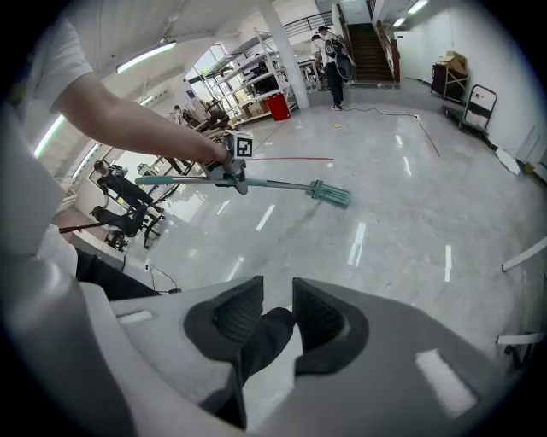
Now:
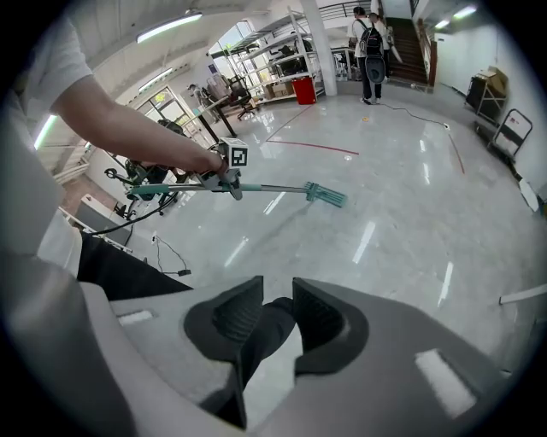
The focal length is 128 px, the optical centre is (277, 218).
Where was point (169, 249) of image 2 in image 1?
[164, 276]
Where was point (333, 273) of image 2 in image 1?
[325, 276]
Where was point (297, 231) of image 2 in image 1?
[284, 241]
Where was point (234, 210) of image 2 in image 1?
[226, 230]
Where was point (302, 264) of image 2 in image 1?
[292, 272]
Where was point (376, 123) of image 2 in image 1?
[348, 127]
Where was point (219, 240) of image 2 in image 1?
[211, 260]
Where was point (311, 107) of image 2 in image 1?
[286, 121]
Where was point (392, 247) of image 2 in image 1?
[379, 241]
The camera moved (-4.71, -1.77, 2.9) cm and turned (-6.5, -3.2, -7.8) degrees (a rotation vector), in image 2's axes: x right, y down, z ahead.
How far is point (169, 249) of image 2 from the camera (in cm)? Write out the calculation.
Match in image 1: (164, 276)
Lens distortion: too large to triangulate
Estimated depth ≈ 115.2 cm
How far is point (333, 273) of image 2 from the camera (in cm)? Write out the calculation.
Match in image 1: (325, 276)
Lens distortion: too large to triangulate
Estimated depth ≈ 62.3 cm
